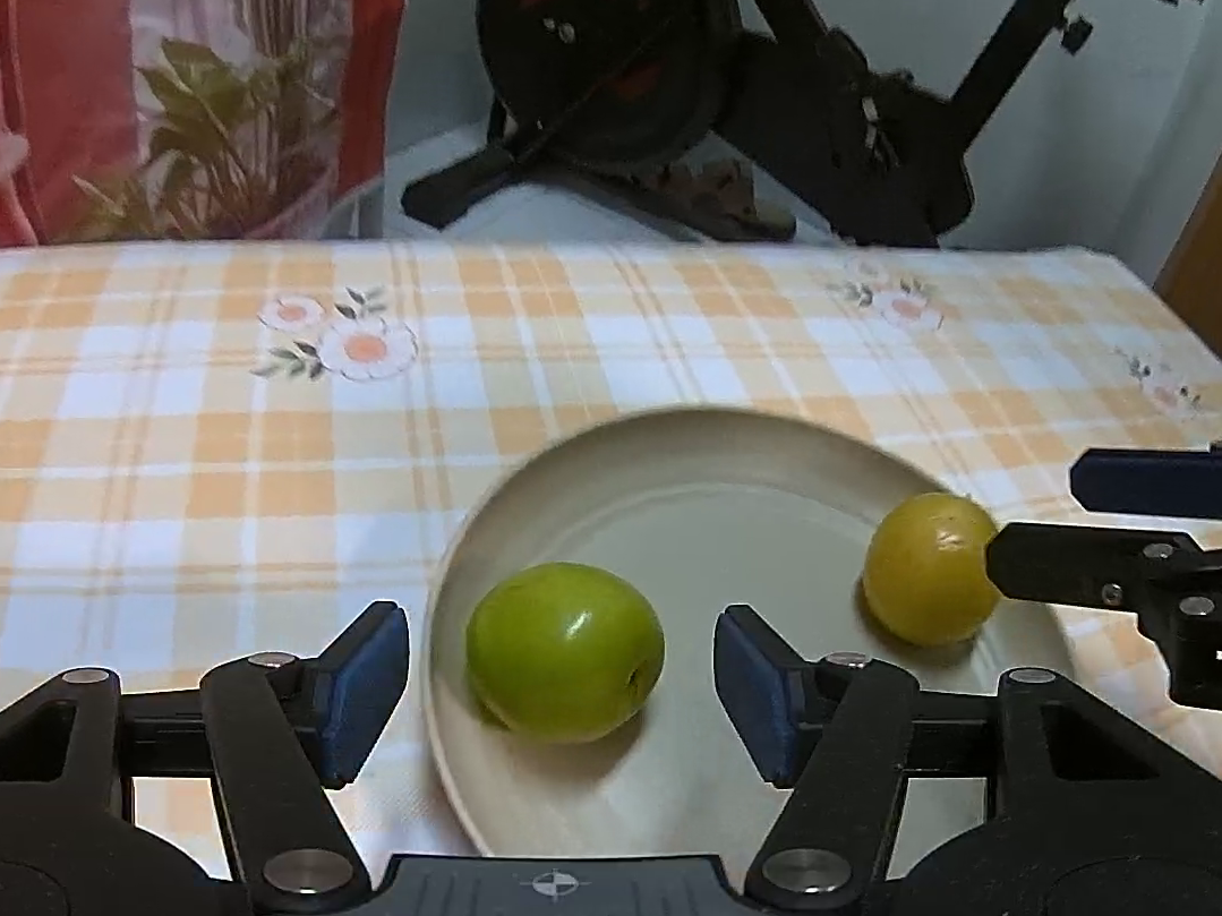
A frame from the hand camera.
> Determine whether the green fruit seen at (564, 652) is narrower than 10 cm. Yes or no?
Yes
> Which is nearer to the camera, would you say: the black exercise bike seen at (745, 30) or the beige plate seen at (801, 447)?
The beige plate is nearer.
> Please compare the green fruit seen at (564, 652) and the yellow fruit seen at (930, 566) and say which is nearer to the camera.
The green fruit is nearer.
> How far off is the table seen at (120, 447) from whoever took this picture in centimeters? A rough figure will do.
The camera is 27 cm from the table seen at (120, 447).
